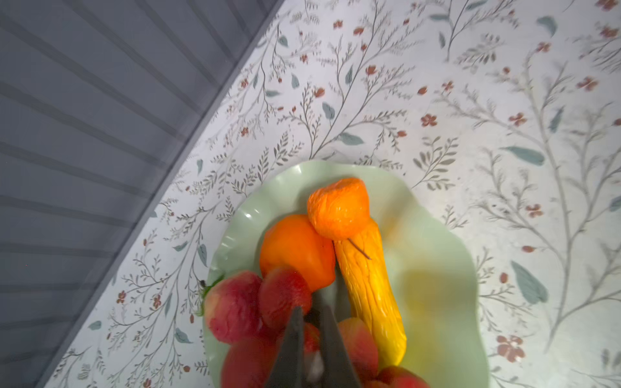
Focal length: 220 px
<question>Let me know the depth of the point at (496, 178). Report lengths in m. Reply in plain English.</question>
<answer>The point at (496, 178) appears at a camera distance of 0.209 meters.</answer>
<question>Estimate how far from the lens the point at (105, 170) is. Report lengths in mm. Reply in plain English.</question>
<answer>The range from the camera to the point at (105, 170) is 327 millimeters.</answer>
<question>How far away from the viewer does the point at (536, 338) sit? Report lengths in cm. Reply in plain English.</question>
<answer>The distance between the lens and the point at (536, 338) is 17.0 centimeters.</answer>
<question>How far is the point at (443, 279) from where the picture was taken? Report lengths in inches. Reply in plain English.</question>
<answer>The point at (443, 279) sits 6.4 inches from the camera.</answer>
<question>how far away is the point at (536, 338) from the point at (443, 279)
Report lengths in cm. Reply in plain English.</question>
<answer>The segment joining the point at (443, 279) and the point at (536, 338) has a length of 9.1 centimeters.</answer>
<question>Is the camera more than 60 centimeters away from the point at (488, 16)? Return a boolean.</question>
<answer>false</answer>
